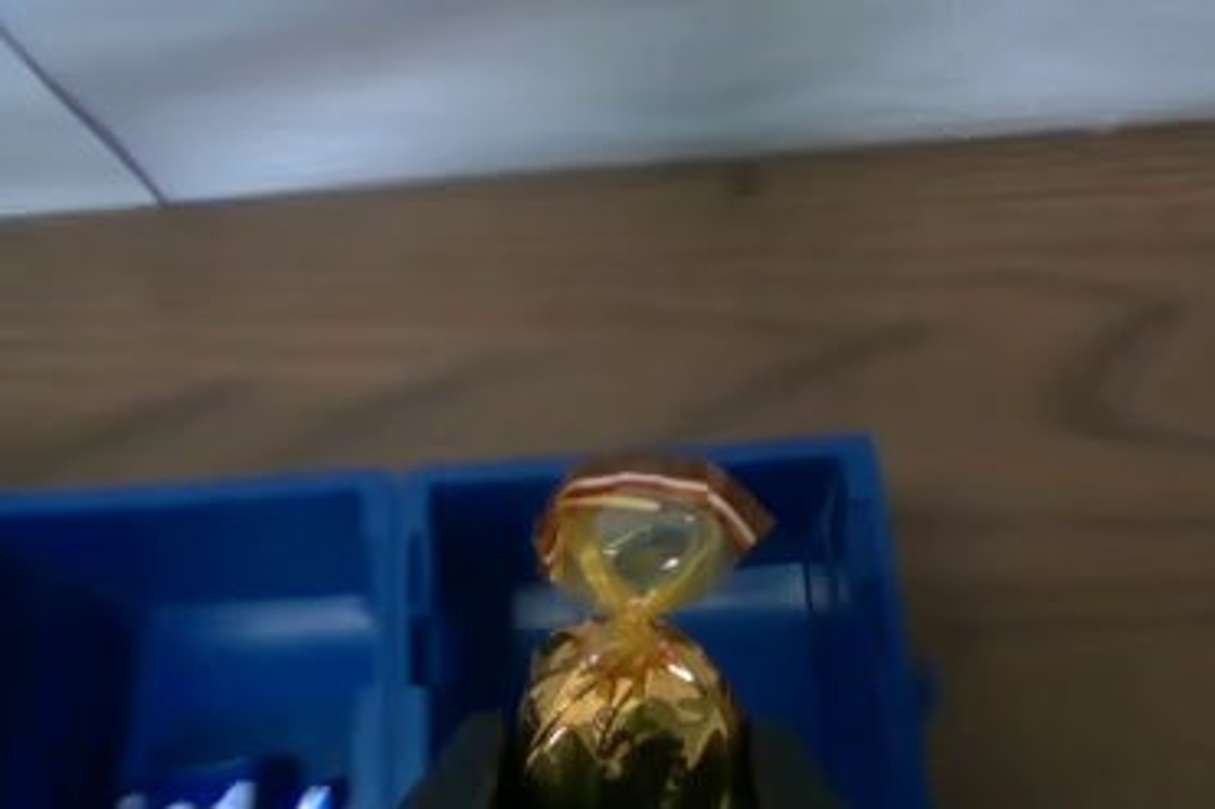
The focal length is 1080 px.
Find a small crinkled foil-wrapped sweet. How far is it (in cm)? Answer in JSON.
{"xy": [630, 722], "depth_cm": 8.2}
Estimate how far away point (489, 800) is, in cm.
7.5
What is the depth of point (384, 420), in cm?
31.7
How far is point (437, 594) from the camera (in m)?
0.222
